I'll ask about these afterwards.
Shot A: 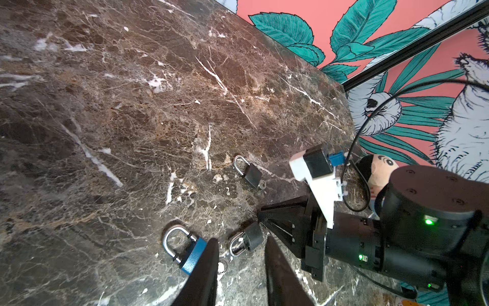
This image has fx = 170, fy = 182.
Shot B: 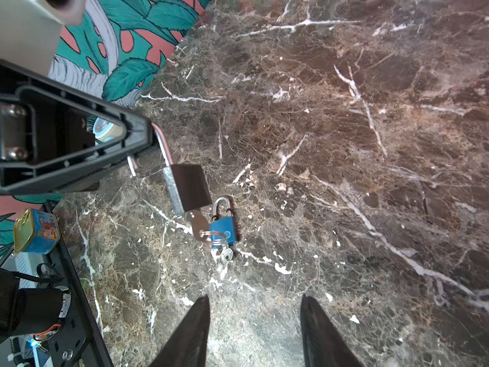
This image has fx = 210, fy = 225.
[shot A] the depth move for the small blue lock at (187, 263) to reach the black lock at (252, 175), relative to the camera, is farther
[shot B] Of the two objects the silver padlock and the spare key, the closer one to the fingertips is the silver padlock.
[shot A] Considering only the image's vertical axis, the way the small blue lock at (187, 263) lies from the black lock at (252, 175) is down.
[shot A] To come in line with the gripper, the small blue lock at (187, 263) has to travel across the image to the right.
